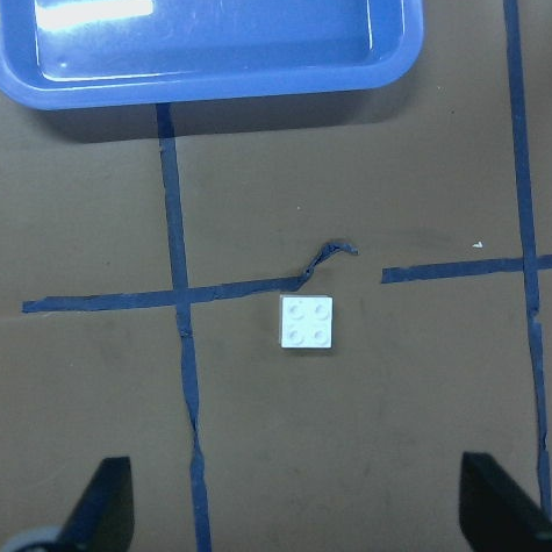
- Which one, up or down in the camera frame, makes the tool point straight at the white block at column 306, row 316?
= up
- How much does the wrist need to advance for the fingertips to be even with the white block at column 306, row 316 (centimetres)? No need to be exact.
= 18
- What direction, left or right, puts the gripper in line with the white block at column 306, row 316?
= right
